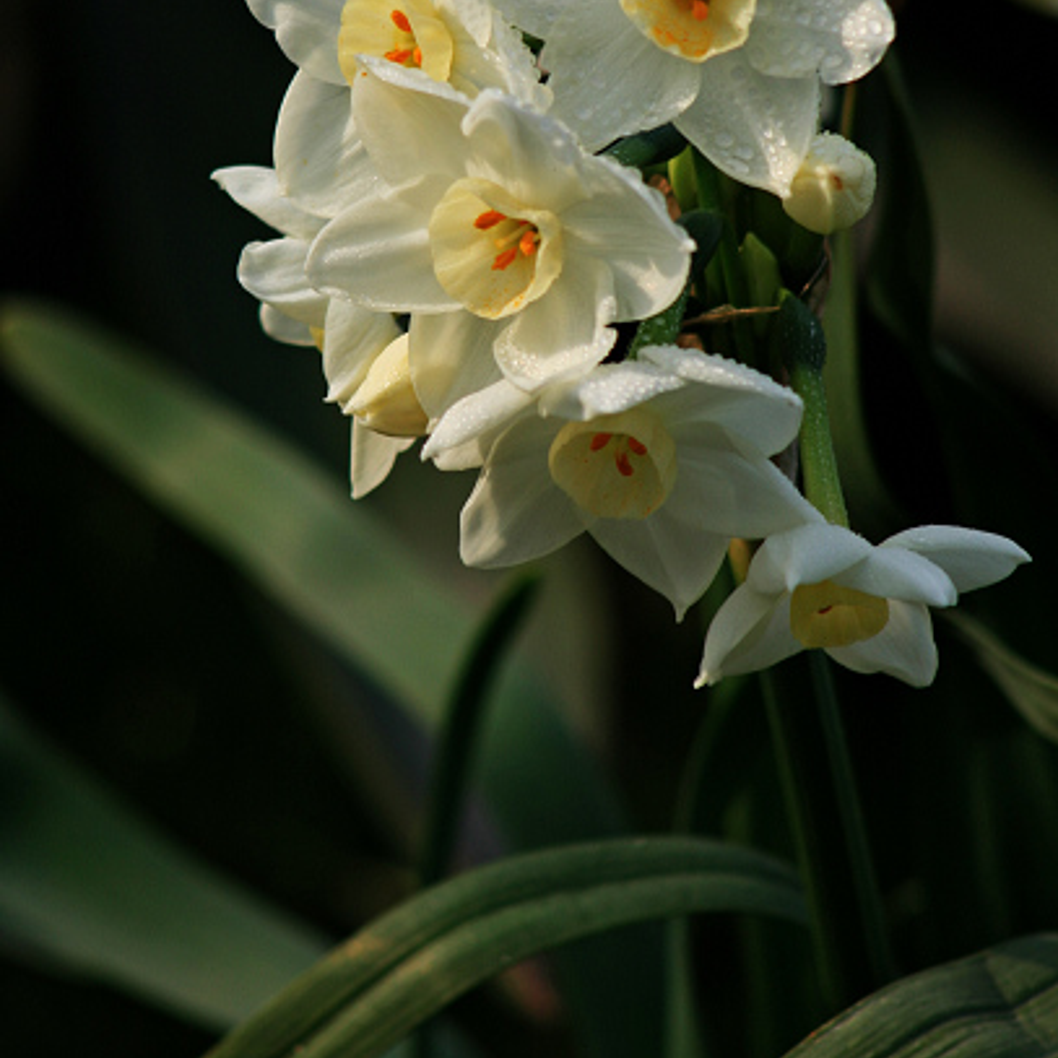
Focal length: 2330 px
How far off is the green leaf at <464, 957> from whoever took this picture? Reply in plain English.
Looking through the camera, the green leaf at <464, 957> is about 233 mm away.
Looking at this photo, what's the depth of the green stalk at <822, 674>? Reply in plain English.
Seen from the camera, the green stalk at <822, 674> lies at a depth of 223 mm.
